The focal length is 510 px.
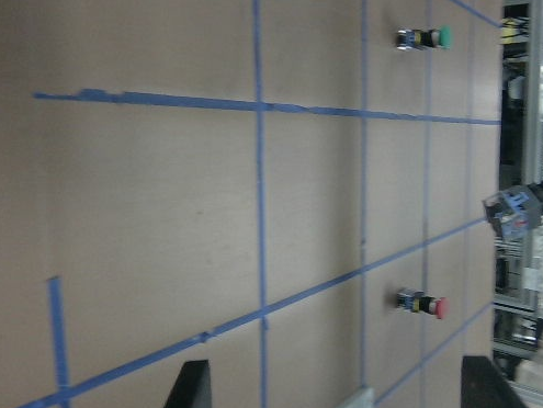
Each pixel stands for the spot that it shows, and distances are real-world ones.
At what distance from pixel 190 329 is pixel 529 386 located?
1092 mm

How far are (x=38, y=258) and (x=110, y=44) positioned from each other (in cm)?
17.8

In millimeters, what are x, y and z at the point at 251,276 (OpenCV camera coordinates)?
(-22, 83, 586)

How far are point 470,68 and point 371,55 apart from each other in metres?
0.396

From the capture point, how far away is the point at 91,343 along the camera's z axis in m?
0.438

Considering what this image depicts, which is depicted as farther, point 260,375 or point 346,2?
point 346,2

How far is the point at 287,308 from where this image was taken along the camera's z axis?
25.38 inches

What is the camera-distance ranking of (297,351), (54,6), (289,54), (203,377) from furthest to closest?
(297,351), (289,54), (54,6), (203,377)

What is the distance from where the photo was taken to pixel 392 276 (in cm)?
85.6

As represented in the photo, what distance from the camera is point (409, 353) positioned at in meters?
0.941

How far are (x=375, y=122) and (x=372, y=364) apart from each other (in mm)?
391

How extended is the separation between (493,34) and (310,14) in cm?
67.7

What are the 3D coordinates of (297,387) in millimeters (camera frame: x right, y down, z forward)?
(35, 240, 677)

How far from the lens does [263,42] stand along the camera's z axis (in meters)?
0.560

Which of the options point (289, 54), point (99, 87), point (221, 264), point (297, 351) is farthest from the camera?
point (297, 351)

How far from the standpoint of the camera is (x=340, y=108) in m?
0.689

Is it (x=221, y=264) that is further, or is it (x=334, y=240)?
(x=334, y=240)

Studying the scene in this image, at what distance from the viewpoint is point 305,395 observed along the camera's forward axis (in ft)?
2.271

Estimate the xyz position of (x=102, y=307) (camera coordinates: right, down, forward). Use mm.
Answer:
(-142, 87, 443)

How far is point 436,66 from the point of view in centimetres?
90.2

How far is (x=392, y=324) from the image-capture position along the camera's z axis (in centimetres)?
87.3

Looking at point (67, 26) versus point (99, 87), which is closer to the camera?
point (67, 26)

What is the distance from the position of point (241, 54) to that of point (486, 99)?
0.781m
